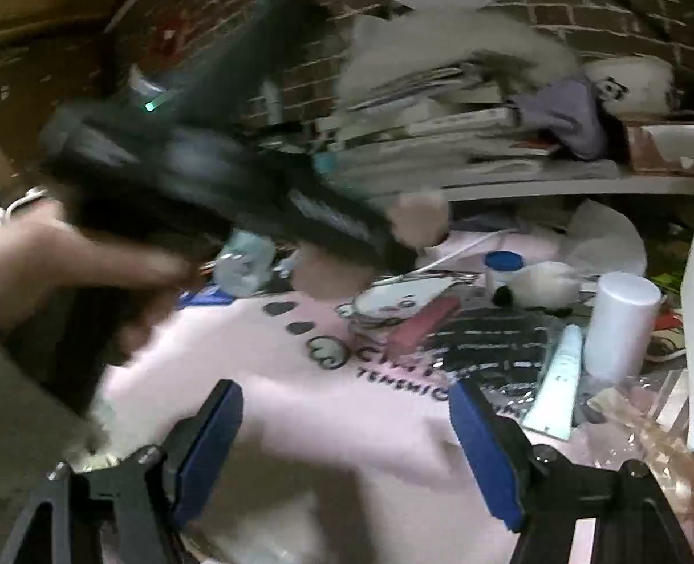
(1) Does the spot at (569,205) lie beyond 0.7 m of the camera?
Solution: No
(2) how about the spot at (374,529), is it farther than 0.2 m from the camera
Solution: No
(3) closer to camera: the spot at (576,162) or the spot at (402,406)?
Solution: The spot at (402,406)
